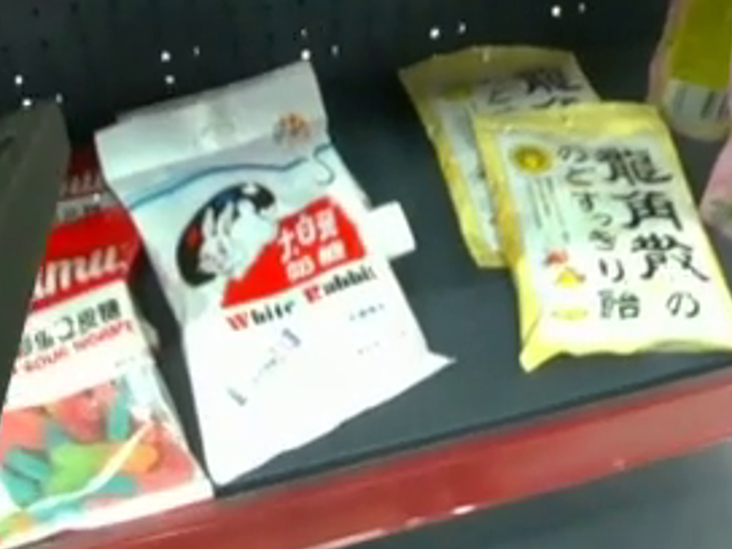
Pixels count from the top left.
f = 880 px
- Report the depth value at the red shelf lip at (243, 534). [centimeters] Roughly is fine.
= 45
- Planning a pinch grasp on the white candy bag: how wide is it, in centimeters? Roughly is fine.
= 12
- Work out how long the white candy bag is. [centimeters] Roughly is fine.
= 22
